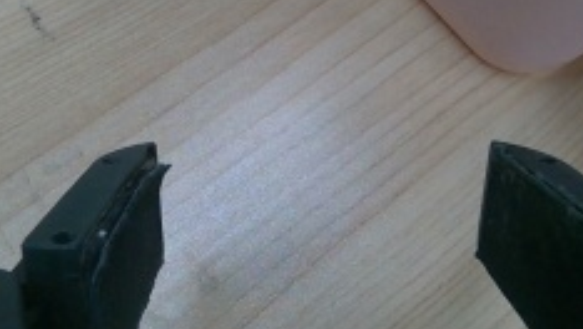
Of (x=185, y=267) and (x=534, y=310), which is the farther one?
(x=185, y=267)

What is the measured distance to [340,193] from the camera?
0.16 meters

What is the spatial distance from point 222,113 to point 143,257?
0.264 ft

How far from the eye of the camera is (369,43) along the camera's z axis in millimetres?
176

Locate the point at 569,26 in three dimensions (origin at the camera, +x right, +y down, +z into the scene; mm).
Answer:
(77, -38, 152)

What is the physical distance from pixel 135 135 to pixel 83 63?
0.099 feet

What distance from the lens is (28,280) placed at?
0.07 metres

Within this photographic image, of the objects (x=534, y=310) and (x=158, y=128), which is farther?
(x=158, y=128)

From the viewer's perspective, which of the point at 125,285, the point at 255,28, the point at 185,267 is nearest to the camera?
the point at 125,285

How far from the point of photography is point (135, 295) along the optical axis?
87mm

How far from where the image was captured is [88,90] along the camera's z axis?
16.4cm

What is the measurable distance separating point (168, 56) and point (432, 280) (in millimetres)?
104

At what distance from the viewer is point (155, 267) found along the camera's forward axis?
0.10m

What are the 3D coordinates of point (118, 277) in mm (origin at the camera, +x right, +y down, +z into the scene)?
(-25, 17, 78)

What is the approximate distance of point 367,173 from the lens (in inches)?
6.39

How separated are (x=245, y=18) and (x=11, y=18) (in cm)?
7.6

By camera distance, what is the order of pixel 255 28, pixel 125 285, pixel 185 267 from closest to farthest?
pixel 125 285, pixel 185 267, pixel 255 28

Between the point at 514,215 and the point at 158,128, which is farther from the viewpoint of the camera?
the point at 158,128

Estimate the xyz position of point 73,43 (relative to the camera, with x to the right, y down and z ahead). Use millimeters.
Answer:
(-70, -39, 168)

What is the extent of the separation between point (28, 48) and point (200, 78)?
5.6 centimetres

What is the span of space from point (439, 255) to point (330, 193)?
0.04 metres

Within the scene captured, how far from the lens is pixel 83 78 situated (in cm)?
16.5

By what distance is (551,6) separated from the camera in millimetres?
149
